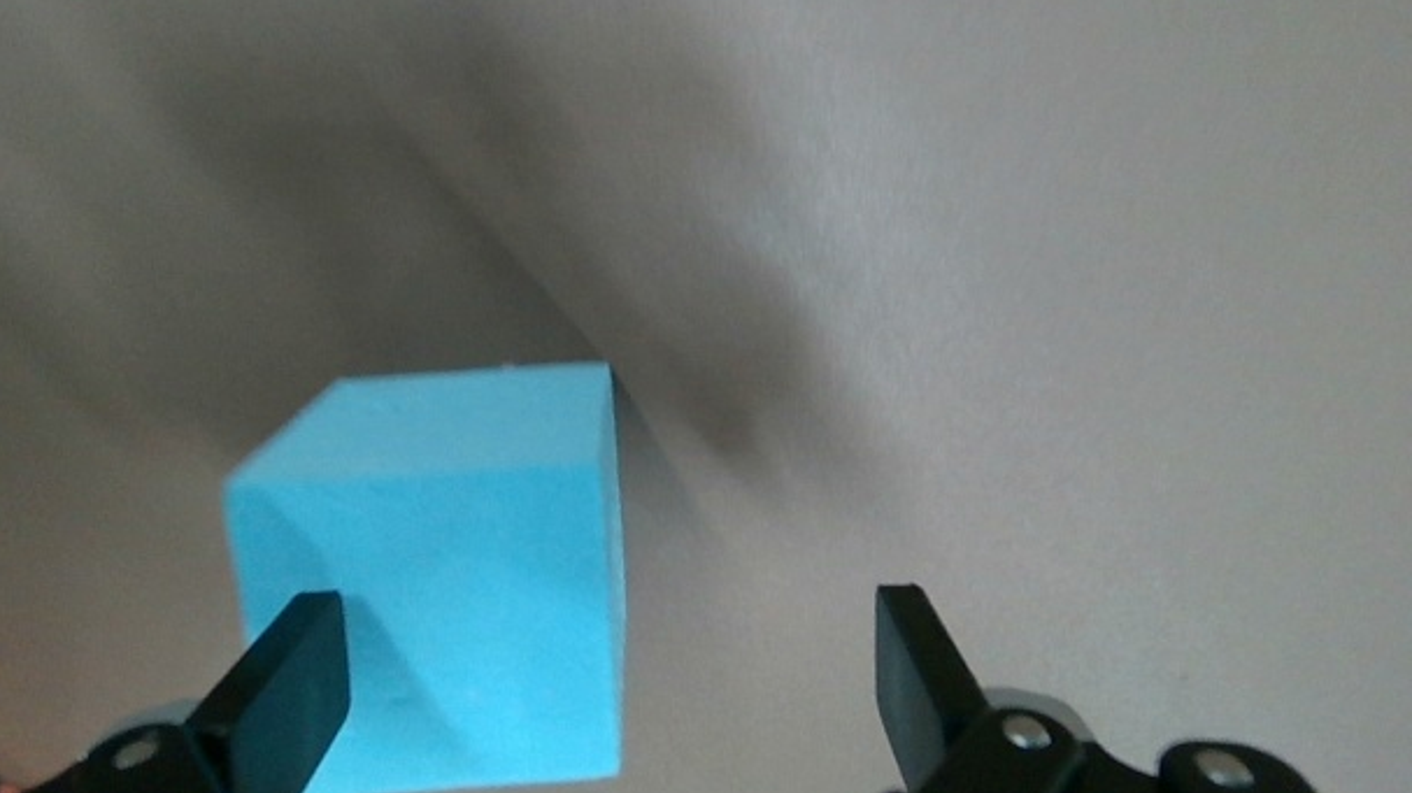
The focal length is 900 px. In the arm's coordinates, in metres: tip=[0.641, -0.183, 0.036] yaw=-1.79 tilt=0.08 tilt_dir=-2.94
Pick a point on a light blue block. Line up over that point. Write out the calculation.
Light blue block: pixel (452, 501)
Going straight down, the gripper lands at: (613, 601)
Error right in the image ≈ -0.024 m
Error up in the image ≈ 0.029 m
Image right, in the arm's axes = (cos(yaw), sin(yaw)) = (cos(-1.79), sin(-1.79)) = (-0.217, -0.976)
Image up, in the arm's axes = (-sin(yaw), cos(yaw)) = (0.976, -0.217)
Move = error right × image right + error up × image up = -0.024 × (-0.217, -0.976) + 0.029 × (0.976, -0.217) = (0.034, 0.017) m
New position = tip + move = (0.641, -0.183) + (0.034, 0.017) = (0.675, -0.166) m
Distance to move = √(0.034² + 0.017²) = 0.038 m
Lined up to begin with (within 0.02 m)? 0.038 ≥ 0.02, so no
